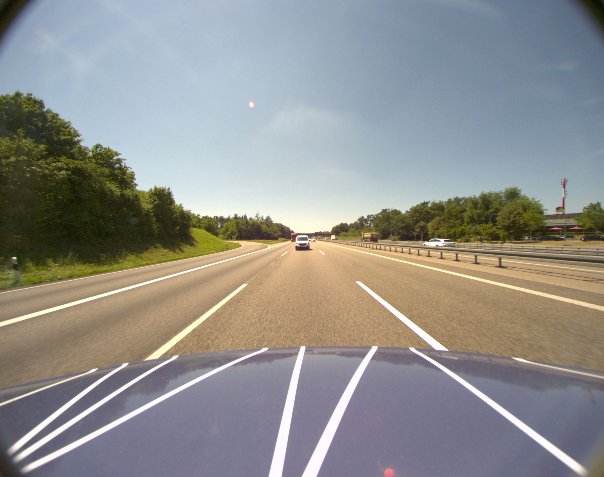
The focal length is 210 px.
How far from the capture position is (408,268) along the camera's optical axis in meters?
10.6

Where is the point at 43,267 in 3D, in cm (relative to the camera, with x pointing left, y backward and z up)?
(1340, -1093, -137)

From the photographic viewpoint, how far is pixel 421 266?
11.3 meters

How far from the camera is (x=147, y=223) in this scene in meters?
22.1

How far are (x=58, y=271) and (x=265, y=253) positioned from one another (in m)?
15.1

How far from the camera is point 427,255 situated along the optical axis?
1742cm

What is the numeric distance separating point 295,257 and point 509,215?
52251mm

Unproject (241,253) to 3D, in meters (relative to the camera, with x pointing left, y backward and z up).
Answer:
(6.71, -23.12, -1.43)

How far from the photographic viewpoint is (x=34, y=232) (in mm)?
12454

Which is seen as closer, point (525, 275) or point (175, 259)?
point (525, 275)

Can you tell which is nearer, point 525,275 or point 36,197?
point 525,275

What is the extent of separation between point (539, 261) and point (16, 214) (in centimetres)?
2449

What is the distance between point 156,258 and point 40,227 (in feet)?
22.7

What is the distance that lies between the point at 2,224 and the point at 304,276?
53.7 feet

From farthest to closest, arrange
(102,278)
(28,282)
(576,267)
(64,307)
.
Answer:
(102,278) → (28,282) → (576,267) → (64,307)

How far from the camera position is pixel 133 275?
10.4m

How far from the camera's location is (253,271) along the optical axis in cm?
1053

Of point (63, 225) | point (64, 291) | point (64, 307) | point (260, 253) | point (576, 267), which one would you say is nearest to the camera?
point (64, 307)

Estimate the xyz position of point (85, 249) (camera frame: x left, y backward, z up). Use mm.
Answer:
(14799, -14432, -587)

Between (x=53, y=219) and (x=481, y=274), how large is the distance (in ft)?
76.7

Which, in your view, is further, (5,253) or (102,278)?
(5,253)

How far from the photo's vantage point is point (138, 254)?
17690mm

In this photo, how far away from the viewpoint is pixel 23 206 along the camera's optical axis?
39.5 ft
